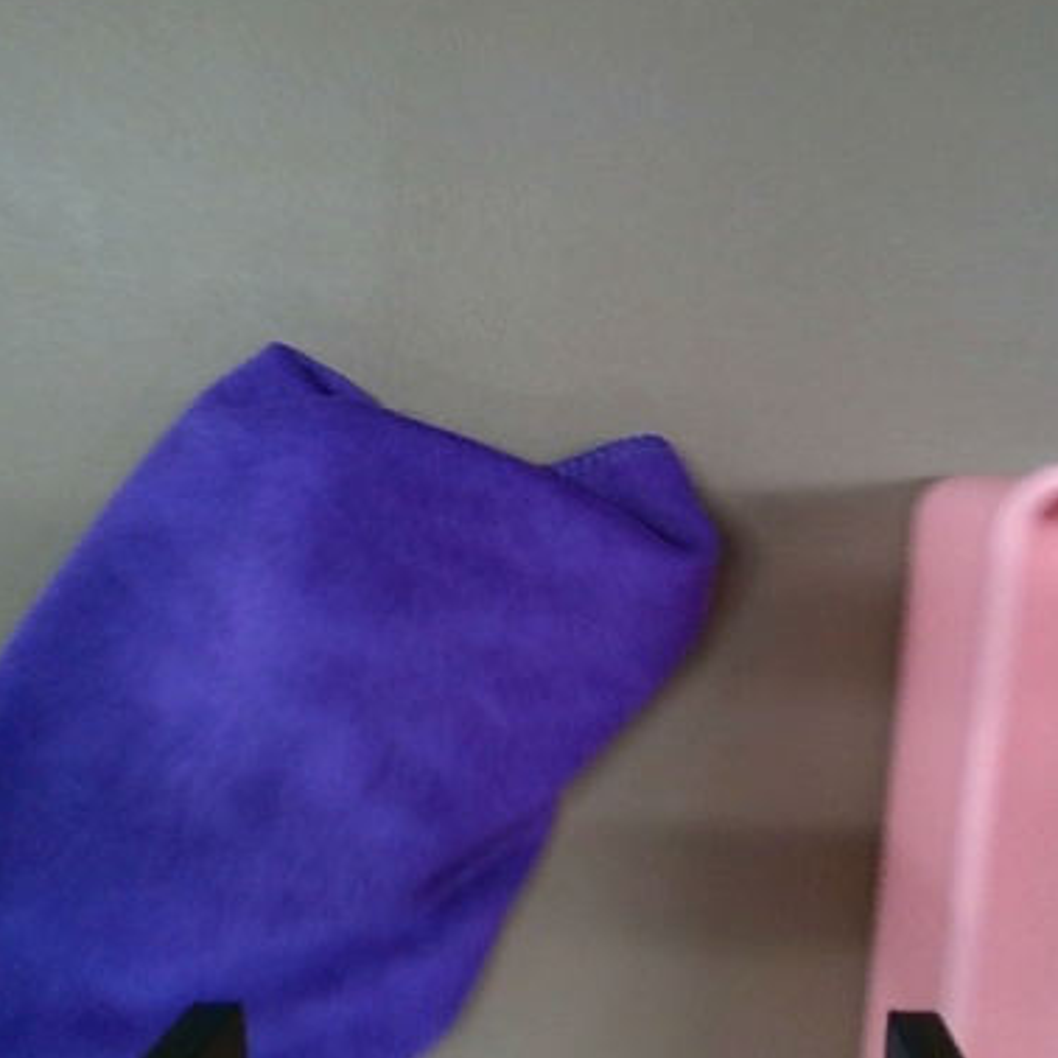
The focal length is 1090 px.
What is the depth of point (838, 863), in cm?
32.2
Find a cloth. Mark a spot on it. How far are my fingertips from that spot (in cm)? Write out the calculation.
Where the fingertips would meet: pixel (576, 1031), depth ≈ 16.4 cm
Cloth: pixel (281, 745), depth ≈ 30.3 cm
Forward = object depth − fingertip depth = 30.3 − 16.4 = 13.9 cm
Right of the fingertips ≈ -9.2 cm
Down from the fingertips ≈ -2.9 cm
Straight-line distance = √(forward² + right² + down²) = √(13.9² + (-9.2)² + (-2.9)²) = 16.9 cm
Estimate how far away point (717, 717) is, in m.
0.314
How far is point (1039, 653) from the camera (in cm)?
30.6
